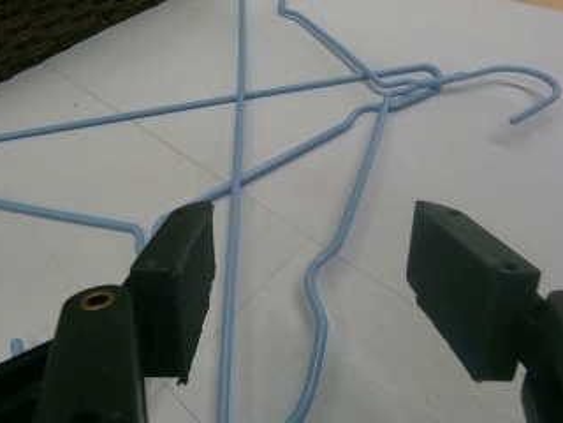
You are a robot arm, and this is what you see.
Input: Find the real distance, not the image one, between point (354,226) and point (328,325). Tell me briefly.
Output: I get 5.4 cm.
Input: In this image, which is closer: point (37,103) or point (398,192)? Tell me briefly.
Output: It's point (398,192).
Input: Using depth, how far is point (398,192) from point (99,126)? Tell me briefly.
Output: That's roughly 20.2 cm.
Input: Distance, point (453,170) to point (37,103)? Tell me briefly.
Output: Straight line: 29.3 cm.
